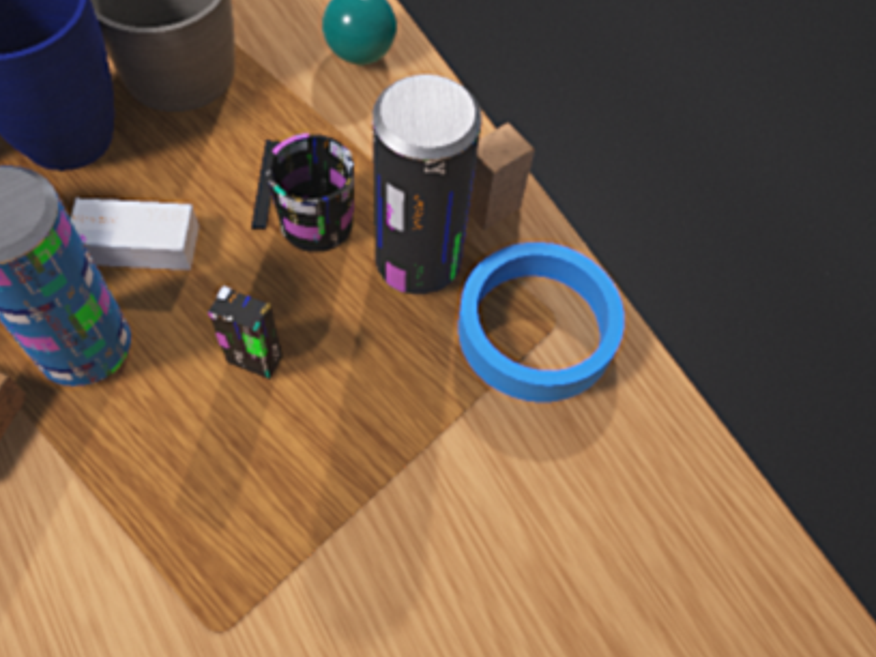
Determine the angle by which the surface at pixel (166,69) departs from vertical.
approximately 5°
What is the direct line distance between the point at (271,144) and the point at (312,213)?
approximately 9.8 cm
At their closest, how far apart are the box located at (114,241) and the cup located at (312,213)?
approximately 4.9 cm
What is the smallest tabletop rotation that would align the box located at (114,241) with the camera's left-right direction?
approximately 2°
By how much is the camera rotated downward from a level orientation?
approximately 62°
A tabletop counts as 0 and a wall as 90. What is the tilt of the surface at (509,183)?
approximately 90°
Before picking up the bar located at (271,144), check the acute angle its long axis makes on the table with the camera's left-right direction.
approximately 88°
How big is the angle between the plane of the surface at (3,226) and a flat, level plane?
approximately 0°
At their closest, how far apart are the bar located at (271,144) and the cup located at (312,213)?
approximately 0.8 cm
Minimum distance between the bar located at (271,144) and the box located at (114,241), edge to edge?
approximately 3.2 cm
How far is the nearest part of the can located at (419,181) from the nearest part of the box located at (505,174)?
approximately 2.1 cm
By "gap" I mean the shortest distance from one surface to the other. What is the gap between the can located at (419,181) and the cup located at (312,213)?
approximately 1.8 cm
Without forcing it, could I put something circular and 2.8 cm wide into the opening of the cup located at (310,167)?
yep
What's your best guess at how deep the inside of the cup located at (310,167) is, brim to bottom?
approximately 5.2 cm
